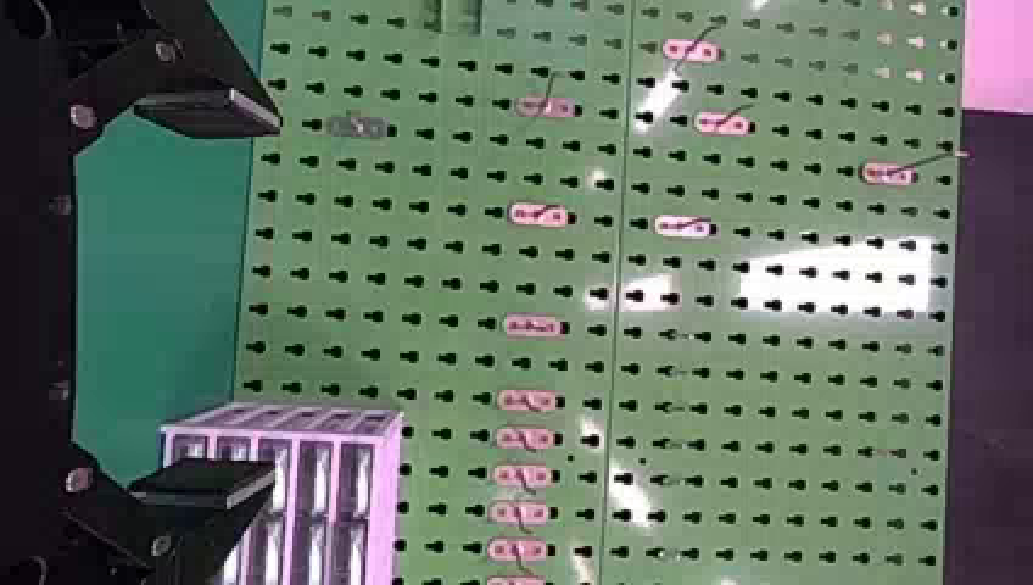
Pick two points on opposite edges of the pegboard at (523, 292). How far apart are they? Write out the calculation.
Real span ≈ 96.5 cm
Opposite edges: (244, 292), (948, 292)
Span in pixels = 948 − 244 = 704 px
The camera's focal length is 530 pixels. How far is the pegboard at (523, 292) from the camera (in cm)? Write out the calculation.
Distance from the camera = focal length × real span / span in pixels = 530 × 96.5 / 704 = 72.6 cm
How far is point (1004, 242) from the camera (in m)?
0.809
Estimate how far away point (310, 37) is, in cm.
69.0
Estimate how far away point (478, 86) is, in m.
0.702
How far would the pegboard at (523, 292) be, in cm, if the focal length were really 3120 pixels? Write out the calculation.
Distance from the camera = focal length × real span / span in pixels = 3120 × 96.5 / 704 = 427.7 cm
